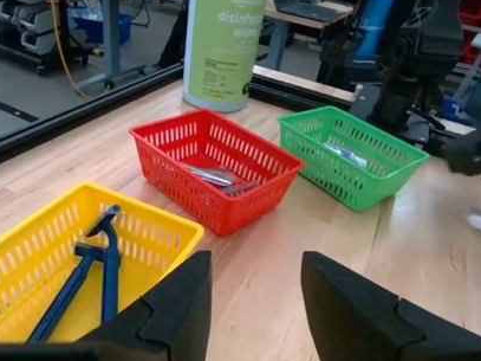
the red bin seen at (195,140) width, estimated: 0.16 m
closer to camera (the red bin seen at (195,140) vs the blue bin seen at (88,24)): the red bin
